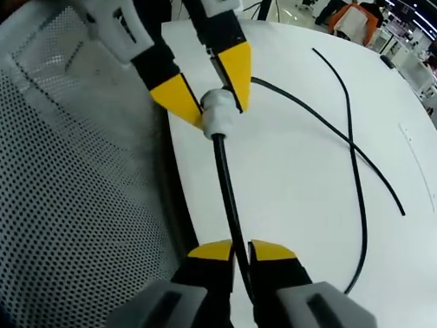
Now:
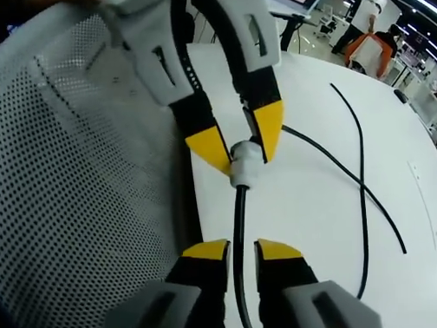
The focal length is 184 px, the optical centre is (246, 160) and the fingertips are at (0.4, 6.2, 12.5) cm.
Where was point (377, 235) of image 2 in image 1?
[372, 194]
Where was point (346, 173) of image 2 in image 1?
[333, 132]
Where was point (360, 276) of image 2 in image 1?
[359, 248]
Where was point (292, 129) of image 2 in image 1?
[270, 84]
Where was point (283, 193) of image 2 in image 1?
[267, 154]
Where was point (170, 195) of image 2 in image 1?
[156, 177]
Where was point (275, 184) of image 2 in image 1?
[257, 143]
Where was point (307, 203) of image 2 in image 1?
[293, 163]
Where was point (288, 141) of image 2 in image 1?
[268, 100]
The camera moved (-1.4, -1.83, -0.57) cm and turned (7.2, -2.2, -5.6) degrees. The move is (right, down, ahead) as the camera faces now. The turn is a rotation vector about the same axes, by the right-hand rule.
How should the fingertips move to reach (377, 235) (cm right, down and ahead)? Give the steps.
Match in image 1: (372, 194)
Lens distortion: too large to triangulate
Depth by eye: about 24.5 cm
Right of the camera: about 23.3 cm
Down from the camera: about 13.3 cm
Offset = (right, down, depth) - fingertips = (23.3, 13.3, 24.5) - (0.4, 6.2, 12.5) = (22.9, 7.1, 12.0) cm
If I closed now, would that point be between the fingertips? no
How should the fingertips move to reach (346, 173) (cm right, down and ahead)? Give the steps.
Match in image 1: (333, 132)
Lens distortion: too large to triangulate
Depth by eye: about 29.8 cm
Right of the camera: about 18.1 cm
Down from the camera: about 2.4 cm
Offset = (right, down, depth) - fingertips = (18.1, 2.4, 29.8) - (0.4, 6.2, 12.5) = (17.7, -3.8, 17.3) cm
If I closed now, would that point be between the fingertips? no
